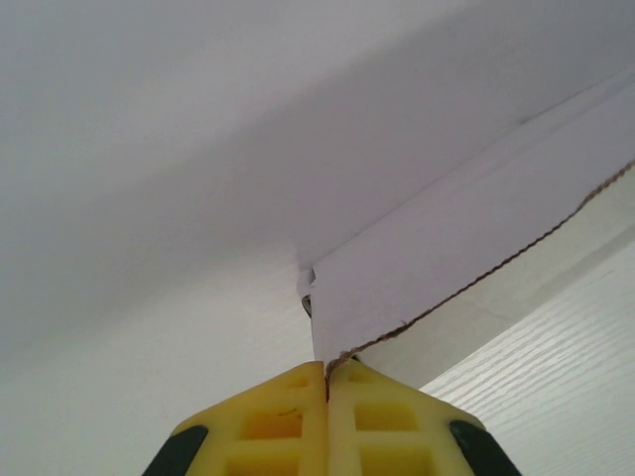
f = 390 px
The z-distance from the camera to point 213,308 is 209 mm.
The camera sees point 396,444 at a depth of 60 mm.
Measured from the camera, point 296,219 is 212 mm away.
In camera coordinates, point 633,232 has a depth of 215 mm.
The estimated depth of point 101,302 from the camera is 207 mm.
Point 620,236 is at a depth of 215 mm.
Relative to the camera, point 586,320 sits at a depth of 213 mm.
